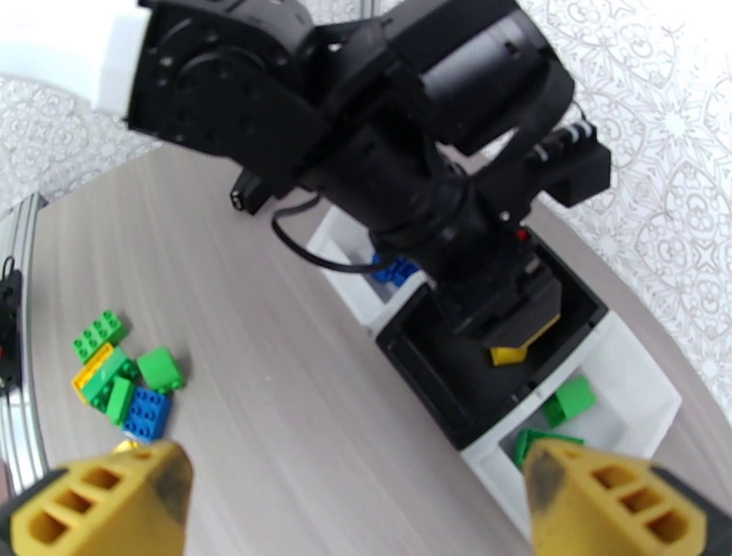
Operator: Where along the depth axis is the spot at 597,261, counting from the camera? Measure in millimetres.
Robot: 438 mm
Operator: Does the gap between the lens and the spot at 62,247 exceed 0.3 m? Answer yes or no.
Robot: Yes
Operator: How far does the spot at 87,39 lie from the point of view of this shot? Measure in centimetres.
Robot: 8.4 cm
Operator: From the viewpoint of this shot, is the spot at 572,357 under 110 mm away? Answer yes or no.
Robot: No
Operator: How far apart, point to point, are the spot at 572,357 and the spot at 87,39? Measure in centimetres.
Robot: 35.5 cm
